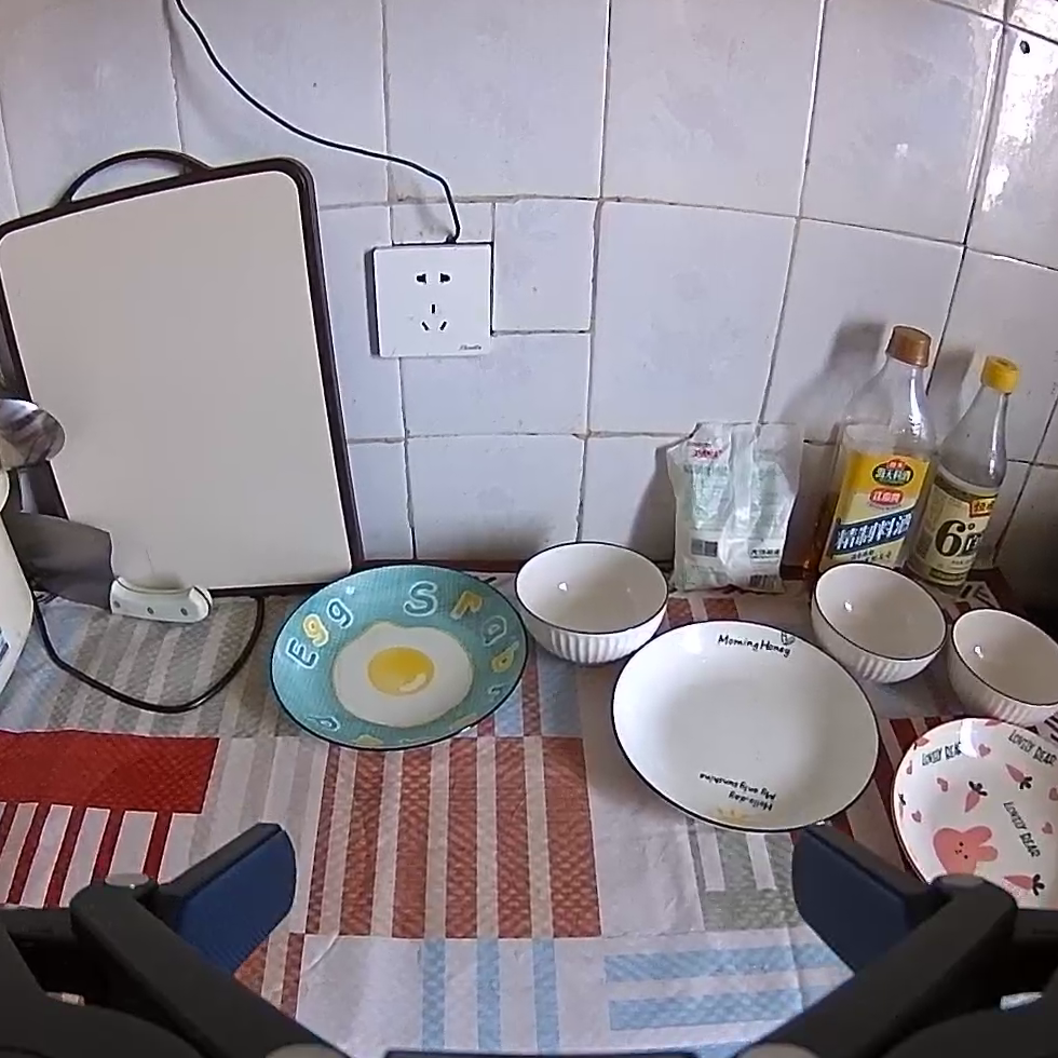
Is it a mistake to try to cover the white board at (x=158, y=312) with a cloth cut exactly to the outline of the large white bowl at (x=878, y=624)? Answer: yes
If the robot turns its camera a little to the left, does the white board at (x=158, y=312) move toward the middle of the view? Answer: yes
Could the robot's hand less easily wrap fully around the large white bowl at (x=878, y=624) than around the white board at (x=158, y=312)? Answer: no
